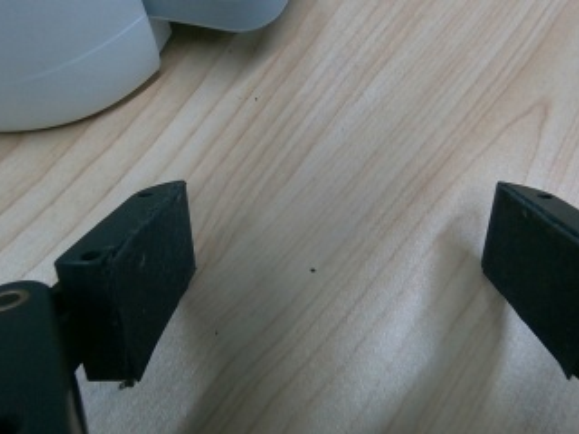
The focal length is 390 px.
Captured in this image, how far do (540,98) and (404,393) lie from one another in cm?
10.4

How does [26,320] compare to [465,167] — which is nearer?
[26,320]

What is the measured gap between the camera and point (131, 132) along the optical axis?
12.3 centimetres

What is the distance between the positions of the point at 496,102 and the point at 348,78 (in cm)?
4.9

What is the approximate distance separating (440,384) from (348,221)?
47 mm

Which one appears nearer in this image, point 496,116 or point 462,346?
point 462,346

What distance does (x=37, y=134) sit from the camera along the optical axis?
0.408ft

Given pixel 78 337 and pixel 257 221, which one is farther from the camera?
pixel 257 221

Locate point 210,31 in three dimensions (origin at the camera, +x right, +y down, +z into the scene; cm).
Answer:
(-2.8, -6.6, 14.0)

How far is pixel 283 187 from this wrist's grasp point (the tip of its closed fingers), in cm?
1.5

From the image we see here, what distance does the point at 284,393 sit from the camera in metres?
0.09

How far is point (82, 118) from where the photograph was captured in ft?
0.41

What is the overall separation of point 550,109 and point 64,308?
14.3 centimetres

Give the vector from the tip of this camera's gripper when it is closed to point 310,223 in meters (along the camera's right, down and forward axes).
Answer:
(-0.005, 0.006, 0.002)

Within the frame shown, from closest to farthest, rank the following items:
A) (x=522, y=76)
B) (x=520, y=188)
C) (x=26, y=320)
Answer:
(x=26, y=320) → (x=520, y=188) → (x=522, y=76)

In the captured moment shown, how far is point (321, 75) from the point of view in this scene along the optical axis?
131 millimetres

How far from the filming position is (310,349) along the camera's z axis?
0.10m

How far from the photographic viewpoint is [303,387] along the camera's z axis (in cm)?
9.2

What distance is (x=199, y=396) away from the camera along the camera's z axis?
0.09 m

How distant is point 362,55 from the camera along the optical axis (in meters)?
0.13

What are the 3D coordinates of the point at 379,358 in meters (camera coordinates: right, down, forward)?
(0.022, 0.034, 0.093)

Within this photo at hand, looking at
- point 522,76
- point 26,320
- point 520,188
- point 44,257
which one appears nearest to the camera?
point 26,320

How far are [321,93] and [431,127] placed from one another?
37mm

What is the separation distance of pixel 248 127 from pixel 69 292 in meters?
0.07

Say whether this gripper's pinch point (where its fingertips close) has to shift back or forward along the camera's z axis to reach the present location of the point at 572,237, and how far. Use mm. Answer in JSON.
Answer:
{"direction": "back", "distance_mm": 44}

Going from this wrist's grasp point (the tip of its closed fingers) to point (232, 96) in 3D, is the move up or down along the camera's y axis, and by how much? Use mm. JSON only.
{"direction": "up", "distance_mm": 34}

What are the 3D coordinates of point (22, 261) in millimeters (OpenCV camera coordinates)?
(-70, 12, 108)
